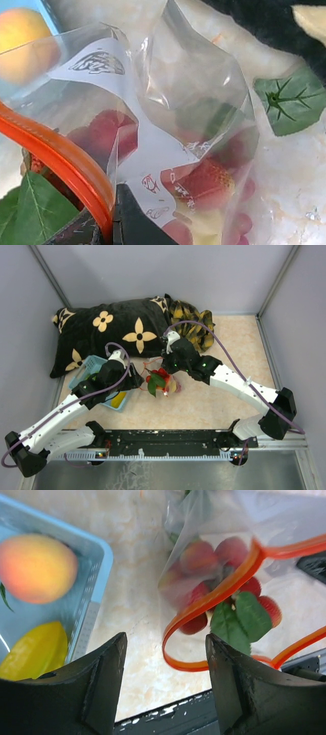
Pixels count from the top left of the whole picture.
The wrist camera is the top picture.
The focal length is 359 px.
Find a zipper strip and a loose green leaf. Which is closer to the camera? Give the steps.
Zipper strip: at (50, 137), depth ≈ 11.5 cm
Loose green leaf: at (292, 100), depth ≈ 32.2 cm
Comparison: 11.5 < 32.2
Closer: zipper strip
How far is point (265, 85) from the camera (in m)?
0.331
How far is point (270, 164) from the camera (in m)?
0.327
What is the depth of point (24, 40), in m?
0.325
